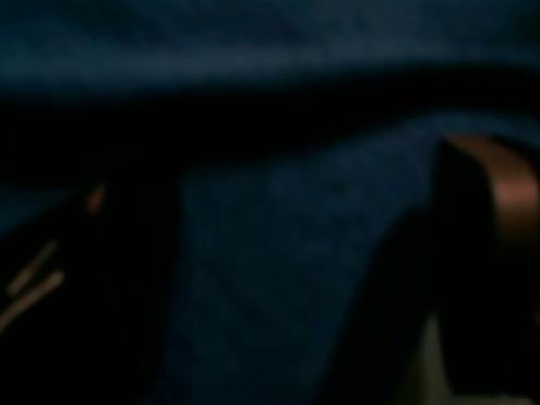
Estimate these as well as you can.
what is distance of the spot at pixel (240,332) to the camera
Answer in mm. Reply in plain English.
Close to 115 mm.

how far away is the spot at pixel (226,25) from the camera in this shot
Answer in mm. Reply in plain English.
131 mm from the camera.

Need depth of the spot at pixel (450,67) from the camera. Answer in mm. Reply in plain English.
It's roughly 125 mm from the lens.

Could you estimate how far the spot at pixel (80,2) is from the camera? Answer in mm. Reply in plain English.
Estimated at 131 mm.

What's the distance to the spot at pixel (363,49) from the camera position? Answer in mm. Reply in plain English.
128 mm, roughly.

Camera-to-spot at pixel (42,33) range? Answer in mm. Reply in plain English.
It's 127 mm away.

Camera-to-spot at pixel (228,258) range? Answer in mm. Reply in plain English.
119 mm from the camera.

